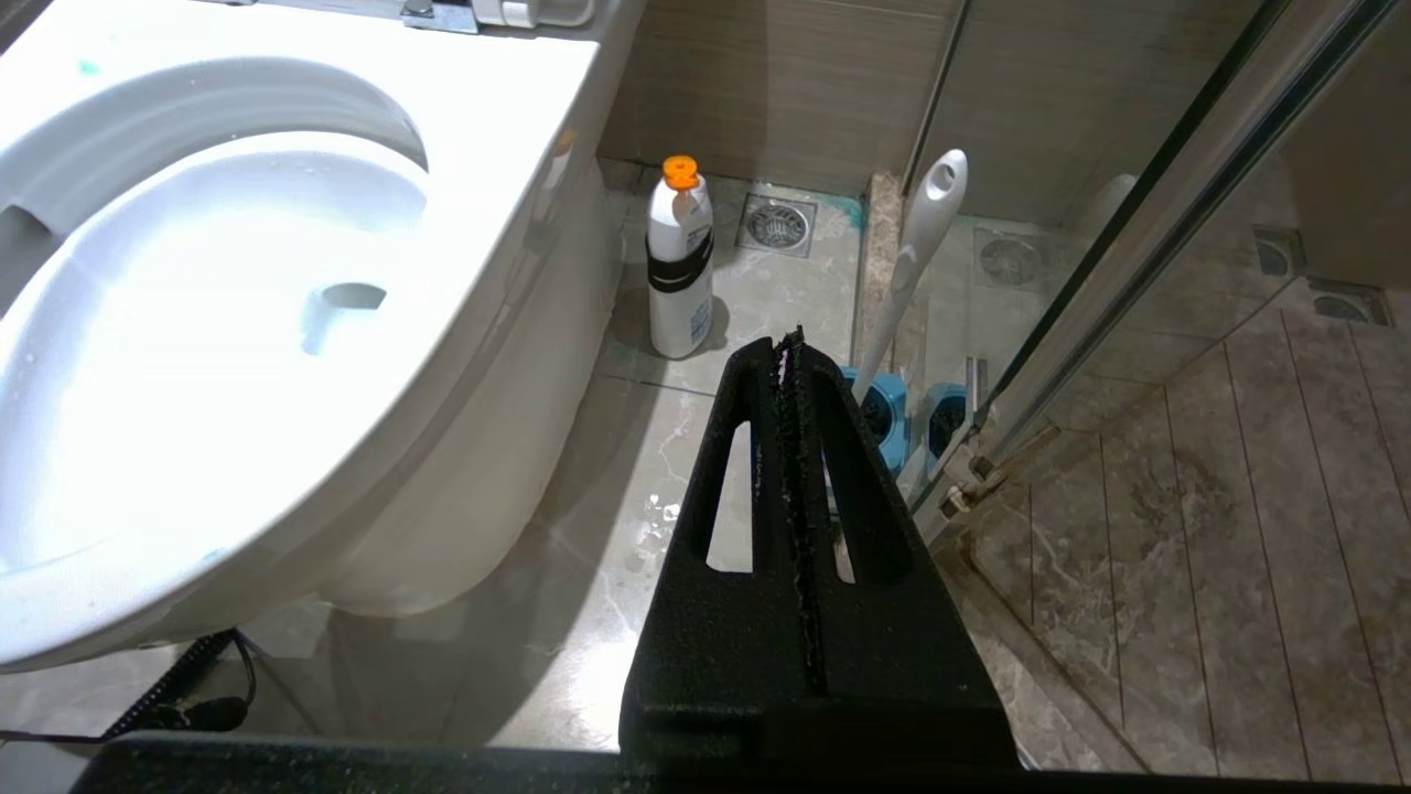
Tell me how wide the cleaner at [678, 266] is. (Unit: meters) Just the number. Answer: 0.068
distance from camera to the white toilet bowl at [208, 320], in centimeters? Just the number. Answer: 55.7
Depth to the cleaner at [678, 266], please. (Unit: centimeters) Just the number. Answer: 71.0
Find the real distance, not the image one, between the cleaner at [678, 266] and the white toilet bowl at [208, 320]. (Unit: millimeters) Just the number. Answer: 401
